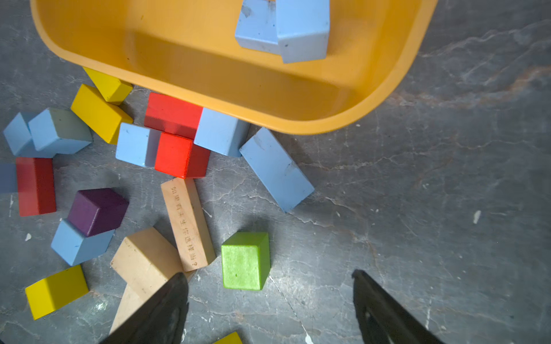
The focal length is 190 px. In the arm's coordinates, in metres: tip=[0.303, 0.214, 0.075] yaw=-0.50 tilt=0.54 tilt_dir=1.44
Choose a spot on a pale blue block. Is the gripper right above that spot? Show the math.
Pale blue block: pixel (77, 248)
Where the gripper would land: (287, 238)
Offset right in the image ≈ -0.184 m
Offset up in the image ≈ -0.013 m
Image right, in the arm's axes = (cos(yaw), sin(yaw)) = (cos(-0.50), sin(-0.50)) = (0.878, -0.479)
Image up, in the arm's axes = (-sin(yaw), cos(yaw)) = (0.479, 0.878)
Move = offset right · image right + offset up · image up = -0.184 · (0.878, -0.479) + (-0.013) · (0.479, 0.878) = (-0.168, 0.077) m
Goal = tip + move = (0.303, 0.214) + (-0.168, 0.077) = (0.135, 0.291) m
Length of the move = √((-0.168)² + 0.077²) = 0.185 m
Lined up (within 0.02 m)? 0.185 ≥ 0.02, so no
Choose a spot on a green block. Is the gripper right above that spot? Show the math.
Green block: pixel (245, 248)
Where the gripper would land: (287, 238)
Offset right in the image ≈ -0.026 m
Offset up in the image ≈ 0.000 m
Image right, in the arm's axes = (cos(yaw), sin(yaw)) = (cos(-0.50), sin(-0.50)) = (0.878, -0.479)
Image up, in the arm's axes = (-sin(yaw), cos(yaw)) = (0.479, 0.878)
Move = offset right · image right + offset up · image up = -0.026 · (0.878, -0.479) + 0.000 · (0.479, 0.878) = (-0.023, 0.012) m
Goal = tip + move = (0.303, 0.214) + (-0.023, 0.012) = (0.280, 0.226) m
Length of the move = √((-0.023)² + 0.012²) = 0.026 m
Lined up (within 0.02 m)? 0.026 ≥ 0.02, so no
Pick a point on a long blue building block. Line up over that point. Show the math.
Long blue building block: pixel (221, 135)
Where the gripper would land: (287, 238)
Offset right in the image ≈ -0.046 m
Offset up in the image ≈ 0.076 m
Image right, in the arm's axes = (cos(yaw), sin(yaw)) = (cos(-0.50), sin(-0.50)) = (0.878, -0.479)
Image up, in the arm's axes = (-sin(yaw), cos(yaw)) = (0.479, 0.878)
Move = offset right · image right + offset up · image up = -0.046 · (0.878, -0.479) + 0.076 · (0.479, 0.878) = (-0.004, 0.089) m
Goal = tip + move = (0.303, 0.214) + (-0.004, 0.089) = (0.299, 0.303) m
Length of the move = √((-0.004)² + 0.089²) = 0.089 m
Lined up to begin with (within 0.02 m)? 0.089 ≥ 0.02, so no
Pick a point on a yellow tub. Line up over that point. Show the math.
Yellow tub: pixel (165, 44)
Where the gripper would land: (287, 238)
Offset right in the image ≈ -0.114 m
Offset up in the image ≈ 0.162 m
Image right, in the arm's axes = (cos(yaw), sin(yaw)) = (cos(-0.50), sin(-0.50)) = (0.878, -0.479)
Image up, in the arm's axes = (-sin(yaw), cos(yaw)) = (0.479, 0.878)
Move = offset right · image right + offset up · image up = -0.114 · (0.878, -0.479) + 0.162 · (0.479, 0.878) = (-0.022, 0.197) m
Goal = tip + move = (0.303, 0.214) + (-0.022, 0.197) = (0.281, 0.411) m
Length of the move = √((-0.022)² + 0.197²) = 0.198 m
Lined up to begin with (within 0.02 m)? 0.198 ≥ 0.02, so no
